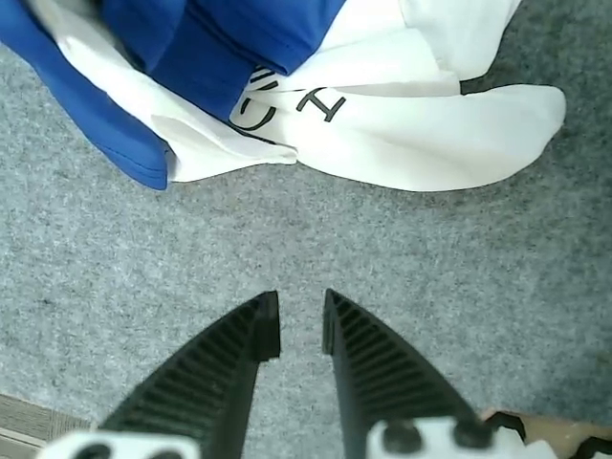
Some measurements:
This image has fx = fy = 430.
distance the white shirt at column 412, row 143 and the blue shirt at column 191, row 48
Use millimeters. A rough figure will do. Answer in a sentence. I get 102 millimeters.
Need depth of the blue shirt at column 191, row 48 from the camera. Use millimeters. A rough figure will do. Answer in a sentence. It's roughly 182 millimeters from the lens.
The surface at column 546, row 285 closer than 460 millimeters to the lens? yes
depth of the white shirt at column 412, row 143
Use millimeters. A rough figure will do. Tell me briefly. Around 184 millimeters.
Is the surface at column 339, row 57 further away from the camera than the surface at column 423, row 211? no
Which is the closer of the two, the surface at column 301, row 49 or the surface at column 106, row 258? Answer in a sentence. That would be the surface at column 301, row 49.
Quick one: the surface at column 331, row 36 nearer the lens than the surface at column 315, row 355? yes
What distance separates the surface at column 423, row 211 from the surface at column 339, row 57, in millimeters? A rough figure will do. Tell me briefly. About 89 millimeters, straight-line.
